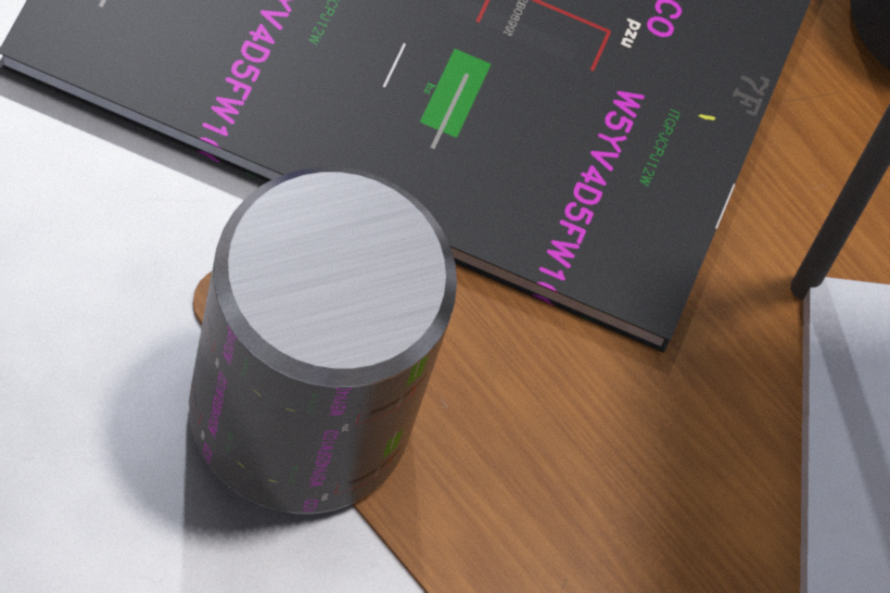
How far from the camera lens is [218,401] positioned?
3.304 ft

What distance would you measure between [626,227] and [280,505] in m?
0.160

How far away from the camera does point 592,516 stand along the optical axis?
1.067m

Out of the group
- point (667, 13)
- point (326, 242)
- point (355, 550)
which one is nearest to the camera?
point (326, 242)

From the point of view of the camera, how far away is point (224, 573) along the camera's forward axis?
104.2cm

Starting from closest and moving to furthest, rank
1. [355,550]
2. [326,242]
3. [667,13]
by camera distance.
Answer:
[326,242] → [355,550] → [667,13]

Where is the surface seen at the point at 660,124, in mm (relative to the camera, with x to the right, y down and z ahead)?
(75, -60, 1124)

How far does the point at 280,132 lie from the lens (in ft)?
3.609

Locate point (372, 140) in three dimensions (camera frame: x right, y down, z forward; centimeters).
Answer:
(-2.5, -5.4, 110.4)

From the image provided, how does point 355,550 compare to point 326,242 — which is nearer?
point 326,242

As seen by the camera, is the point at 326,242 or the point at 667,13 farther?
the point at 667,13

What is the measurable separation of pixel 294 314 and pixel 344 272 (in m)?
0.021

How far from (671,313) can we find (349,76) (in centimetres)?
13.9

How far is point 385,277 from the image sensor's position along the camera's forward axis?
970mm

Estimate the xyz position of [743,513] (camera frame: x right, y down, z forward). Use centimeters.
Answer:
(10.0, 7.3, 107.5)

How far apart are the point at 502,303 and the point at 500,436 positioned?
0.050m

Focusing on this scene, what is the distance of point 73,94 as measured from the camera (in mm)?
1106

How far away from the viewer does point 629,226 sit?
1104 millimetres

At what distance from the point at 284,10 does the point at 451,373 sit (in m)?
0.144

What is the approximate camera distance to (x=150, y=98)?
109.9cm

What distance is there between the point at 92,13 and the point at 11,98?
1.59 inches

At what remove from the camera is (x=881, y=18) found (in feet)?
3.733
